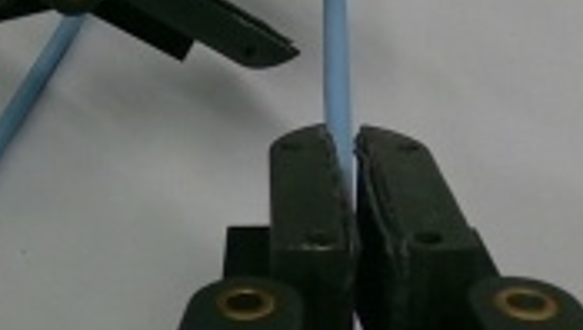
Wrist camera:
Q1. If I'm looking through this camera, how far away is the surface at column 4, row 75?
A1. 16.9 cm

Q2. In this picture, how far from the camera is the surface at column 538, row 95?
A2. 16.8 cm

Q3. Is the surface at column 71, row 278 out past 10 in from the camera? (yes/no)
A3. no

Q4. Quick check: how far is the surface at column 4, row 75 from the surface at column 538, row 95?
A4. 12.5 cm

